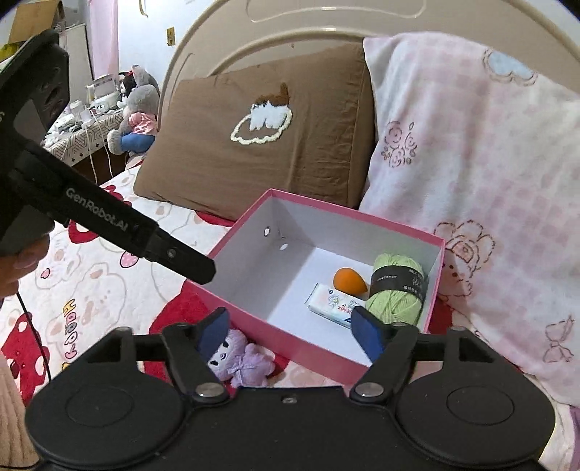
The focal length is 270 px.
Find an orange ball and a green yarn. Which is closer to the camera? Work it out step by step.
Orange ball: pixel (347, 280), depth ~ 39.1 cm
Green yarn: pixel (389, 306), depth ~ 31.5 cm
Compare the depths: 31.5 < 39.1
Closer: green yarn
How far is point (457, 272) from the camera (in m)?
0.329
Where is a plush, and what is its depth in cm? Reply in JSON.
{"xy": [136, 134], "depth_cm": 99.9}
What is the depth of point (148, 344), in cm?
8.2
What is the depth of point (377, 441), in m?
0.042
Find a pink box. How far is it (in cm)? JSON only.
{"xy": [289, 244], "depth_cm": 49.4}
